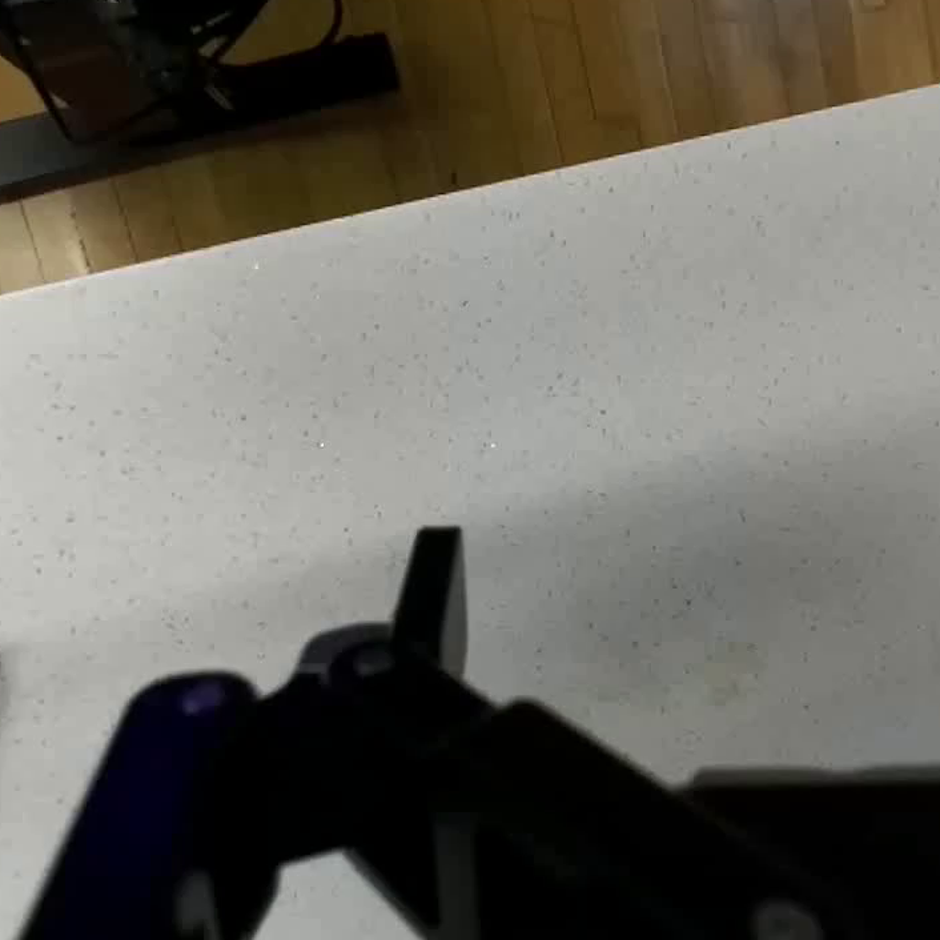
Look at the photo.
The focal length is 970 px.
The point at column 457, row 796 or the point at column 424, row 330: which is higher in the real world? It's the point at column 457, row 796.
